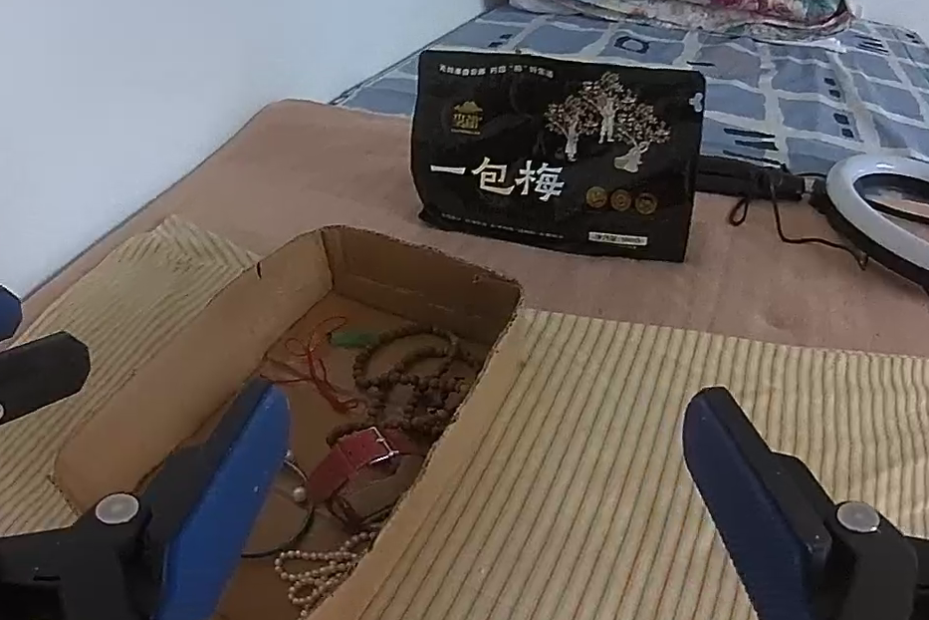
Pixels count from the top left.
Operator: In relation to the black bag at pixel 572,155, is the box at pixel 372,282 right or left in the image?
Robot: left
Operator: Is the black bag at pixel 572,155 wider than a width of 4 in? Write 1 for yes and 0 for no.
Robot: 1
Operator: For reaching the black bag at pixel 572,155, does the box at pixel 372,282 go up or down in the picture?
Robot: up
